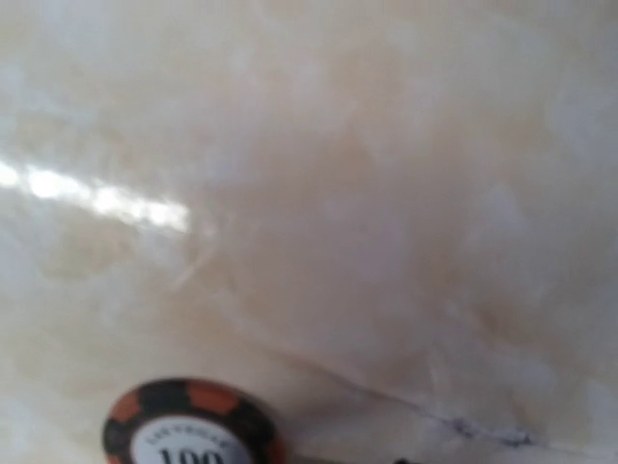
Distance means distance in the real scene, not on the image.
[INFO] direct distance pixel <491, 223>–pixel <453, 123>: 0.7 in.
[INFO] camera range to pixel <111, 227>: 3.2 in.
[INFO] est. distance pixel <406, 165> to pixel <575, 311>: 1.8 in.
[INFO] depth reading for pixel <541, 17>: 2.6 in.
